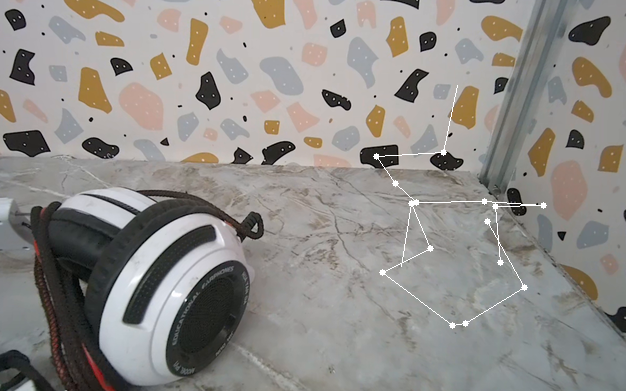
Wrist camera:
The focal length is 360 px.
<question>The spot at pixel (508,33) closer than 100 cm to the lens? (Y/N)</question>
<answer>Y</answer>
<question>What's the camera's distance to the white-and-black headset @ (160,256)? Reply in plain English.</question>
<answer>About 17.7 cm from the camera.</answer>
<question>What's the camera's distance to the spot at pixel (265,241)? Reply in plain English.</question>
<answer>The spot at pixel (265,241) sits about 34.5 cm away.</answer>
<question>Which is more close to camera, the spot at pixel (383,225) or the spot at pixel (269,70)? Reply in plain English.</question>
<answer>That's the spot at pixel (383,225).</answer>
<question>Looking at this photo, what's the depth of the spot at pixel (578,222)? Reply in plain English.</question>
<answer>40.6 cm from the camera.</answer>
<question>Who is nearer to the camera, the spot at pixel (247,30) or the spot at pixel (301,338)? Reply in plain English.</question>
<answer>Going with the spot at pixel (301,338).</answer>
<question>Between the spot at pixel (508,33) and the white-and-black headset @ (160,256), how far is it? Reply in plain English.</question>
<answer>approx 48.4 cm</answer>
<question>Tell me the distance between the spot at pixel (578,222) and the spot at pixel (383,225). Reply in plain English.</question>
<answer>Approximately 22.1 cm.</answer>
